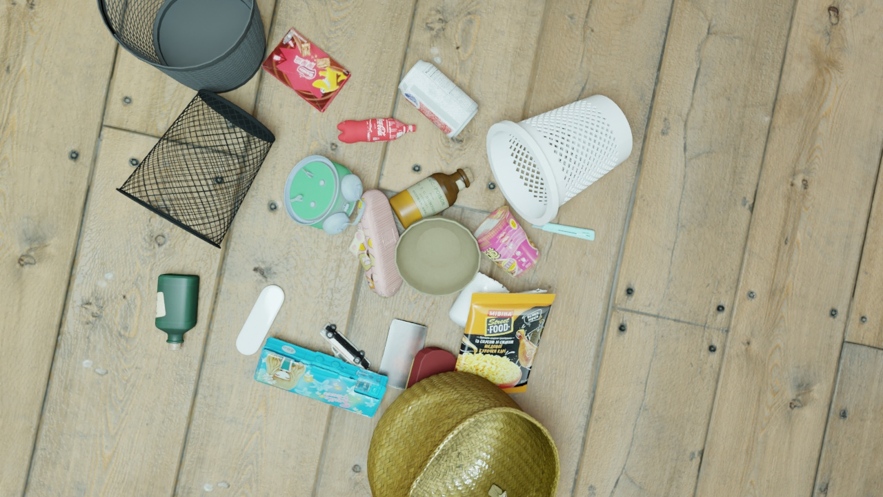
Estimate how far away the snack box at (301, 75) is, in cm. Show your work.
Endpoints: (276, 46), (338, 93)
Real size: about 14.0 cm
Apparent size = sqrt((338 - 276)^2 + (93 - 46)^2) = 78 px
Focal length: about 630 px
Depth = focal length * real size / apparent size = 630 * 14.0 / 78 = 113.1 cm
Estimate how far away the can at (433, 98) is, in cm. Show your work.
Endpoints: (408, 71), (467, 124)
Real size: about 14.3 cm
Apparent size = sqrt((467 - 408)^2 + (124 - 71)^2) = 79 px
Depth = focal length * real size / apparent size = 630 * 14.3 / 79 = 114.0 cm
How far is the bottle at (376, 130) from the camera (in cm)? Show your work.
Endpoints: (340, 132), (416, 127)
Real size: about 13.8 cm
Apparent size = sqrt((416 - 340)^2 + (132 - 127)^2) = 76 px
Depth = focal length * real size / apparent size = 630 * 13.8 / 76 = 114.4 cm
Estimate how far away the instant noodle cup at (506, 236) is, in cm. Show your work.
Endpoints: (487, 216), (525, 271)
Real size: about 12.3 cm
Apparent size = sqrt((525 - 487)^2 + (271 - 216)^2) = 67 px
Depth = focal length * real size / apparent size = 630 * 12.3 / 67 = 115.7 cm
